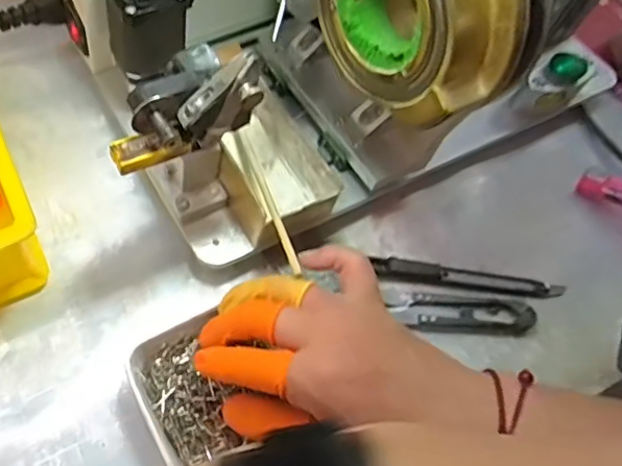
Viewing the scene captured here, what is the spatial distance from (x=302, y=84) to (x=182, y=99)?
150mm

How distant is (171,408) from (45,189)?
0.171m

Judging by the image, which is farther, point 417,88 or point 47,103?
point 47,103

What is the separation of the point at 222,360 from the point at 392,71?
0.540ft

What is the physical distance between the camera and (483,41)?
0.278 meters

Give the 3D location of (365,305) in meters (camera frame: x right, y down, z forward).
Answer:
(0.022, 0.034, 0.297)

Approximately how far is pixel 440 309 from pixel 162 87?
21.9cm

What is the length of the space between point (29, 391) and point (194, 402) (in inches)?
3.72

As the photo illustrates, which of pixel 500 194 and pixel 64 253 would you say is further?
pixel 500 194

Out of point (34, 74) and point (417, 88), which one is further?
point (34, 74)

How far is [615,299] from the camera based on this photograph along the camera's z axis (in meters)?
0.423

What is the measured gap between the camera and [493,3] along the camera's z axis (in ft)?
0.871

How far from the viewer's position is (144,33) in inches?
13.89

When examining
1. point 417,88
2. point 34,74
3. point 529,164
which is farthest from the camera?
point 529,164

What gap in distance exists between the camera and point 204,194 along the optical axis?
1.181 feet

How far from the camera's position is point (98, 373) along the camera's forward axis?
0.322 metres

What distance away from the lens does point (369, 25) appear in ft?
1.029

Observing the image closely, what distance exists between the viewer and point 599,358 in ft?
1.314

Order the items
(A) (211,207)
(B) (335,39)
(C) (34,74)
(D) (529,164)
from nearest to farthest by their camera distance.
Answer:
(B) (335,39) → (A) (211,207) → (C) (34,74) → (D) (529,164)

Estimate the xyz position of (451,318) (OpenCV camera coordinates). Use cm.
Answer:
(7.7, 4.9, 38.1)

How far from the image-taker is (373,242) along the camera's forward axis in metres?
0.403

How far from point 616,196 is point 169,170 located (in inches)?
11.63

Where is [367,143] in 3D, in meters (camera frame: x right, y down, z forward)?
(0.032, -0.057, 0.386)
